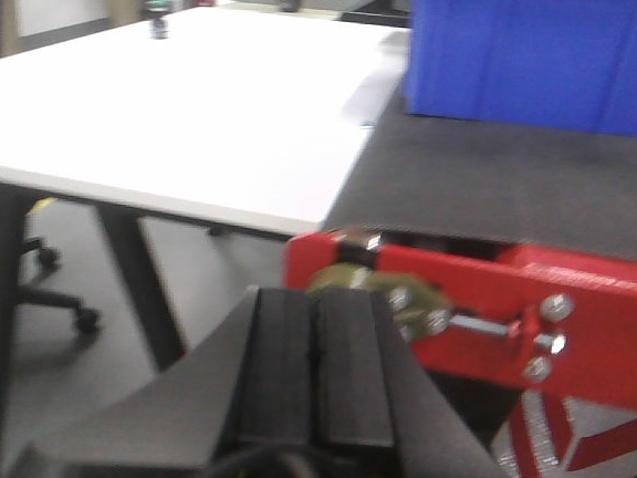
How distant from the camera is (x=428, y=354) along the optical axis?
374mm

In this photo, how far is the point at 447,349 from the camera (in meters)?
0.373

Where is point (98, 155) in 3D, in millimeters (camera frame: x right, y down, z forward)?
(-260, -99, 639)

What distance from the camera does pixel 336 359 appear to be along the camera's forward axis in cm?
9.4

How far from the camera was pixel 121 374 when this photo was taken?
1.435 meters

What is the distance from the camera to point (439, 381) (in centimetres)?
40.9

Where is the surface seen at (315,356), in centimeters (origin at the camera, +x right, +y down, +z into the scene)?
(-0.1, 2.1, 9.7)

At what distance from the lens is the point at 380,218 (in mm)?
454

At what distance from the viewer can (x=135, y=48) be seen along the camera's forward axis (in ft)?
3.308

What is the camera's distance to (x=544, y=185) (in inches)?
20.33

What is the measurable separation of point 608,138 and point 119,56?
780 mm

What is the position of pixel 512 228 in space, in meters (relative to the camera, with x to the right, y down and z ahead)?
(0.154, -0.009, 0.441)

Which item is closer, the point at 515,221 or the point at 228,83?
the point at 515,221

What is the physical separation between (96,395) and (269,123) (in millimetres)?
965

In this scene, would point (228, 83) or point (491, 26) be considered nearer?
point (491, 26)

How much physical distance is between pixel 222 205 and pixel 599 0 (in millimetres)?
442

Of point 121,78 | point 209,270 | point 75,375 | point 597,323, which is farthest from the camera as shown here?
point 209,270

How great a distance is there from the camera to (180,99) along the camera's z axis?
0.803 m

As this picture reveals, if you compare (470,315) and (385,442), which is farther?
(470,315)

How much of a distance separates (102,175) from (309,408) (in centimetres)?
57.5

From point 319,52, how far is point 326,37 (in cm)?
13.1

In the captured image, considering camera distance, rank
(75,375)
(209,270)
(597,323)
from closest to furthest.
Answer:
(597,323) → (75,375) → (209,270)
